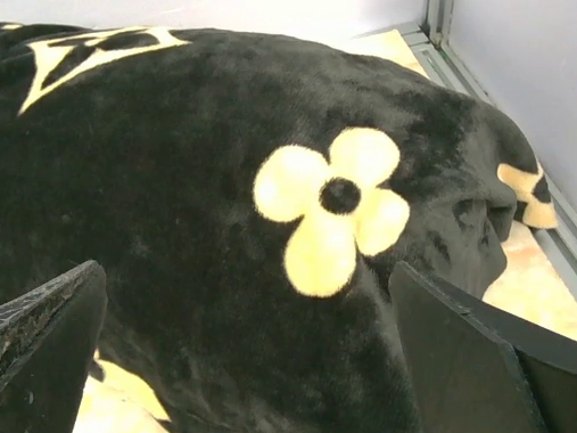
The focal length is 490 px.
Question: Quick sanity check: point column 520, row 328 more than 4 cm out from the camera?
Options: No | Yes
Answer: Yes

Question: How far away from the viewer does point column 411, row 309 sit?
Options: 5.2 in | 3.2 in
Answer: 5.2 in

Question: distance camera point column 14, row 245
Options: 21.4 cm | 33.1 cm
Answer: 33.1 cm

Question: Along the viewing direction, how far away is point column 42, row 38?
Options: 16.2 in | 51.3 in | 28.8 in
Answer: 16.2 in

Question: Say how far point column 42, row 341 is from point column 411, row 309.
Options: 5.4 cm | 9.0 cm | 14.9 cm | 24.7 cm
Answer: 9.0 cm

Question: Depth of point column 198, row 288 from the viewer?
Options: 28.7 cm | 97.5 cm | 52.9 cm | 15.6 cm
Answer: 28.7 cm

